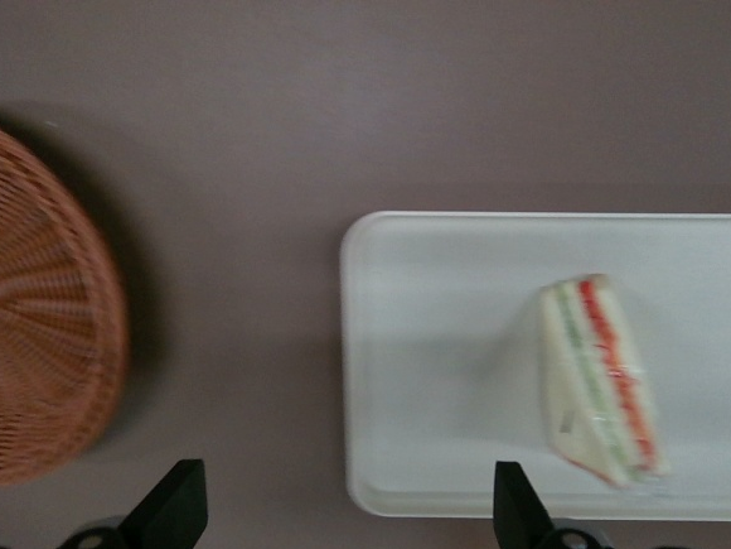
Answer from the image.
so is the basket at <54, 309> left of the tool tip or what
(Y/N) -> Y.
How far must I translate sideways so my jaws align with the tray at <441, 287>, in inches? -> Right 2 inches.
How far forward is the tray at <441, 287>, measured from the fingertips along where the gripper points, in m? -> About 0.22 metres.
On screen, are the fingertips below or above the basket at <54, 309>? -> Below.
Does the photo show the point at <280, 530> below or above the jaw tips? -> Below.
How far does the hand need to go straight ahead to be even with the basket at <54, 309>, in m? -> About 0.22 metres.
